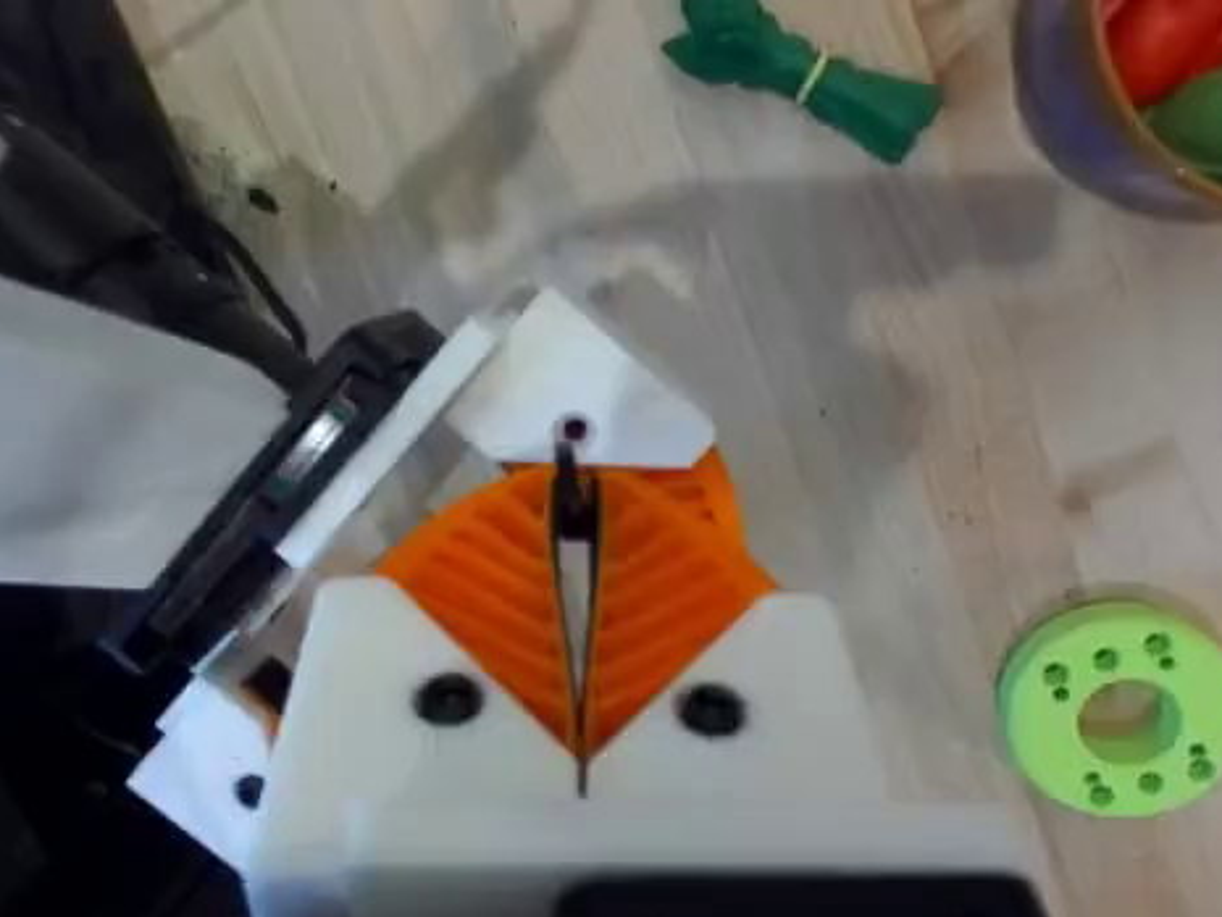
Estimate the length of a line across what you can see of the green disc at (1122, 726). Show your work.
Physical size ≈ 9.0 cm
Edge pixels: (1122, 600), (1122, 815)
Size in the image = 815 - 600 = 215 px
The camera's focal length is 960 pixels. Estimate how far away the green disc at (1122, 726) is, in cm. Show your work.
Depth = focal length * physical size / size in the image = 960 * 9.0 / 215 = 40.2 cm
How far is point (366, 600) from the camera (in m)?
0.153
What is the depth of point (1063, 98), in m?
0.295
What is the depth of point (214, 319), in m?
0.238
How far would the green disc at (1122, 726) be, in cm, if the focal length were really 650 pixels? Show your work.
Depth = focal length * physical size / size in the image = 650 * 9.0 / 215 = 27.2 cm
